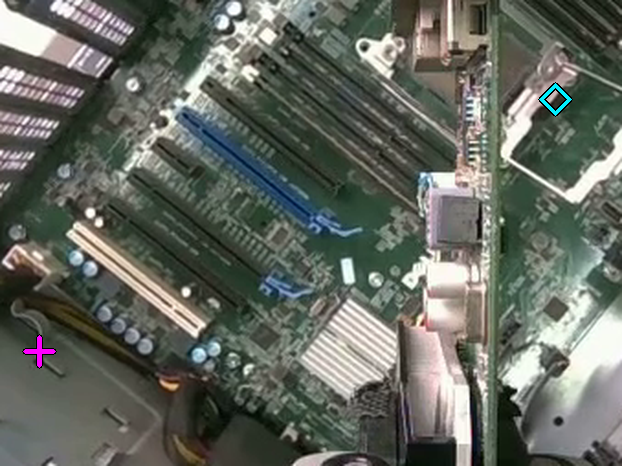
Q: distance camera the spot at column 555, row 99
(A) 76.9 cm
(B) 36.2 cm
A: B
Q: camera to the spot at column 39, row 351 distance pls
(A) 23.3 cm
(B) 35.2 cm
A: B
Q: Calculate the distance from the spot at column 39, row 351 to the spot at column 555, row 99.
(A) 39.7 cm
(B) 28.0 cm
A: B
